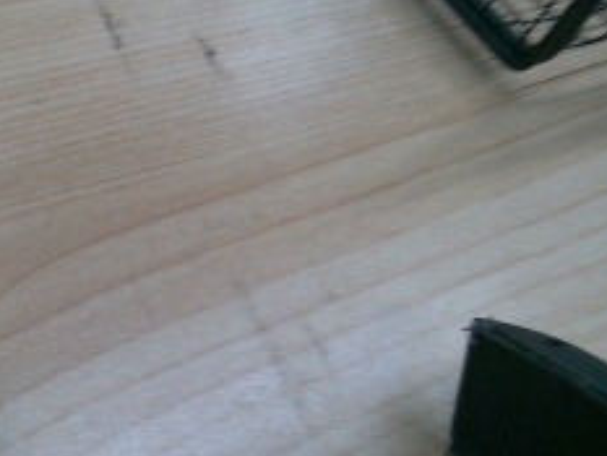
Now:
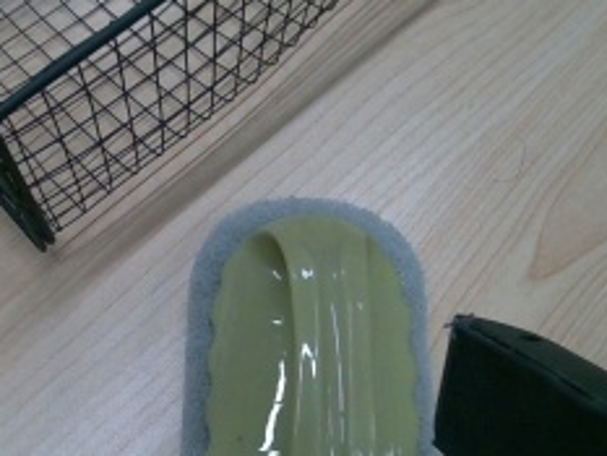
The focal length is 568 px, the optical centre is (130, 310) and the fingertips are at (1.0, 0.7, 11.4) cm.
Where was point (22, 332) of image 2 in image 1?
[446, 180]
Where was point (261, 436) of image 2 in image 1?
out of view
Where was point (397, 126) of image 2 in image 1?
out of view
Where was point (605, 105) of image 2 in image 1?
out of view
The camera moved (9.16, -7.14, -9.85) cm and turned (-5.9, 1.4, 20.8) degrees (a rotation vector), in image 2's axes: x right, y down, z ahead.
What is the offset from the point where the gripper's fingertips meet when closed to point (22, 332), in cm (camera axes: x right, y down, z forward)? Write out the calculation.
Same point in image 1: (446, 180)
Lens distortion: small
Corrected for the turn = (446, 180) rotated by (5.9, -1.4, -20.8) degrees = (362, 14)
Shift in x = 362 - 22 = 340 px
Pixels from centre = 362 - 130 = 232 px
Depth = (focal length * move right - pixels from centre * move ahead) / shift = (568 * 9.16 - 232 * (-9.85)) / 340 = (5202.88 - (-2285.2)) / 340 = 7488.08 / 340 = 22.0 cm
Right of the camera = (x - centre x) * depth / focal length = (22 - 130) * 22.0 / 568 = -4.2 cm
Down from the camera = (y - centre y) * depth / focal length = (332 - 310) * 22.0 / 568 = 0.9 cm
From the fingertips = (right, down, depth) - fingertips = (-4.2, 0.9, 22.0) - (1.0, 0.7, 11.4) = (-5.2, 0.2, 10.6) cm
Between the fingers? no
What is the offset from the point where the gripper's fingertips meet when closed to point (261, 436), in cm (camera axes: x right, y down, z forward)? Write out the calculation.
Same point in image 1: out of view, so can't triangulate
Depth by eye ~ 16.1 cm
Right of the camera = (x - centre x) * depth / focal length = (261 - 130) * 16.1 / 568 = 3.7 cm
Down from the camera = (y - centre y) * depth / focal length = (436 - 310) * 16.1 / 568 = 3.6 cm
From the fingertips = (right, down, depth) - fingertips = (3.7, 3.6, 16.1) - (1.0, 0.7, 11.4) = (2.7, 2.9, 4.7) cm
Between the fingers? no
